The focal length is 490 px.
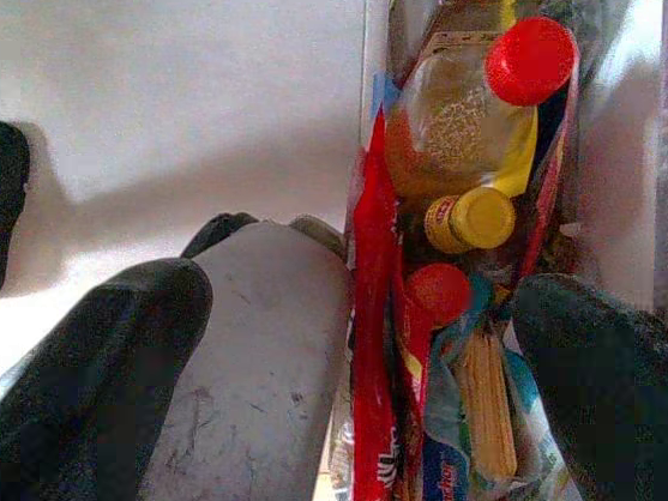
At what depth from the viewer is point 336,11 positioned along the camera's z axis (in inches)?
23.11

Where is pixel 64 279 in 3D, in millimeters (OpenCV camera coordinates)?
(-330, 36, 587)

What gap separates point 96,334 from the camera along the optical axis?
6.6 cm

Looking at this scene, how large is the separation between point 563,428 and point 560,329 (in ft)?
0.055

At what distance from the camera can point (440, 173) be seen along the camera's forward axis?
24.1 cm

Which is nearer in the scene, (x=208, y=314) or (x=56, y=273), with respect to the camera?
(x=208, y=314)

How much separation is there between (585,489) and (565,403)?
0.51 inches

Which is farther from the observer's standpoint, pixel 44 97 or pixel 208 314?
pixel 44 97

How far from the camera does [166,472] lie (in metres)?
0.088

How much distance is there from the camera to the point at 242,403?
0.114 m

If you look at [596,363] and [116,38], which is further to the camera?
[116,38]

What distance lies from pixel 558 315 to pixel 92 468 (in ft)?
0.252

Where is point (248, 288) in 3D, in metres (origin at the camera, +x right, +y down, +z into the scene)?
(-0.030, 0.013, 0.172)

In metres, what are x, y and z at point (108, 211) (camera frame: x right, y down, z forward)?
(-0.273, -0.047, 0.582)

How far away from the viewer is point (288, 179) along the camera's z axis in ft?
1.943

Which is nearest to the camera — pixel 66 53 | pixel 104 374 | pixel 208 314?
pixel 104 374

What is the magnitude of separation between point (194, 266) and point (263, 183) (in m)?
0.504

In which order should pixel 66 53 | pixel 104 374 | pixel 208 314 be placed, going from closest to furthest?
pixel 104 374 → pixel 208 314 → pixel 66 53

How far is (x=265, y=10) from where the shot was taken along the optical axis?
1.902 ft

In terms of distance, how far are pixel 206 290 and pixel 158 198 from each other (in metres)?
0.520

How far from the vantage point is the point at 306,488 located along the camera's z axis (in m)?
0.120

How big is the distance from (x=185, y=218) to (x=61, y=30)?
0.853 ft

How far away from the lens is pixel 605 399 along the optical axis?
7.6 centimetres
